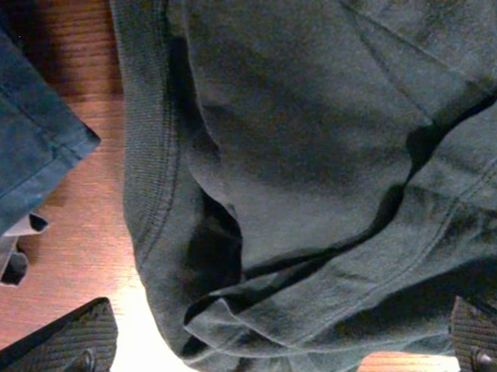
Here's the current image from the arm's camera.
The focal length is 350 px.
Please say distance from gripper finger tip until the dark fabric near (x=375, y=140).
1: 30.3 centimetres 2: 62.4 centimetres 3: 14.7 centimetres 4: 7.2 centimetres
-> 4
Please say whether the cloth near (x=18, y=139) lies to the right of the robot's hand.
1: Yes 2: No
-> 2
Is the gripper going to be short of the cloth near (x=18, y=139) even after moving 2 centimetres in the direction it points?
1: Yes 2: No
-> 1
vertical offset of the cloth near (x=18, y=139) from the tool axis in the gripper's own frame?
1: up by 3.4 centimetres 2: down by 3.4 centimetres
-> 1
